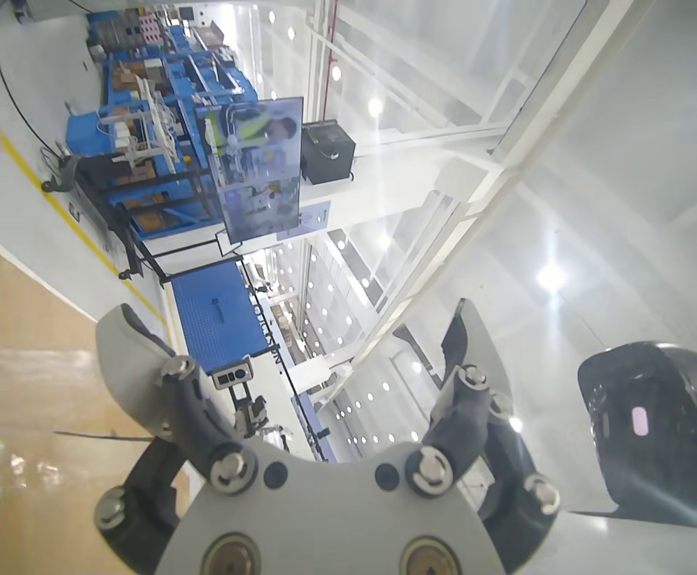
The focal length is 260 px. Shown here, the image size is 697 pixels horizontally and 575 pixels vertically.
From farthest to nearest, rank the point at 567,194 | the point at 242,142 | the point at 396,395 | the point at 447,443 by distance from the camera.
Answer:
the point at 396,395, the point at 567,194, the point at 242,142, the point at 447,443

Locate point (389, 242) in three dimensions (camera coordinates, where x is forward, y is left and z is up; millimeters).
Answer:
(6059, -1297, 1149)

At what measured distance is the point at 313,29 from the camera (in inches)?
178.49

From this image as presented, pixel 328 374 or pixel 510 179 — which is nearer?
pixel 510 179

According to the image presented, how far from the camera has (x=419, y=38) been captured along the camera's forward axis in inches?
157.17

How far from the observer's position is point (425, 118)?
171.23 inches

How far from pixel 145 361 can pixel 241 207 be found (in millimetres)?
2676

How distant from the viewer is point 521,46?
3395mm

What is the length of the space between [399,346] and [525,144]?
5061 millimetres

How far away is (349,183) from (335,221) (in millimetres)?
604

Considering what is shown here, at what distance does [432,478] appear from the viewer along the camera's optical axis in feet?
0.183

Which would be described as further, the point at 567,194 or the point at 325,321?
the point at 325,321

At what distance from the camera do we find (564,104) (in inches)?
141.36

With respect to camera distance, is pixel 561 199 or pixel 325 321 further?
pixel 325 321

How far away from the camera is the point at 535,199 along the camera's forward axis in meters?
4.240

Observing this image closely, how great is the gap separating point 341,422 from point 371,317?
127.94 inches

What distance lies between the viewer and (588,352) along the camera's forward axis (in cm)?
400.4

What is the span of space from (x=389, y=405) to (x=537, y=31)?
25.998 feet

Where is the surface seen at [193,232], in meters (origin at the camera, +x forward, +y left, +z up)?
(3.101, 1.687, 0.721)

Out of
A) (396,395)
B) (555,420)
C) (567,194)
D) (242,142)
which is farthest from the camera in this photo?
(396,395)

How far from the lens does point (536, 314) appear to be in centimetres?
456.7

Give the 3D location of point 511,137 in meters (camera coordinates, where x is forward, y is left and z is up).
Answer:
(4.018, -2.871, 2.488)

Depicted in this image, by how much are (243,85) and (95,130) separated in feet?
7.036
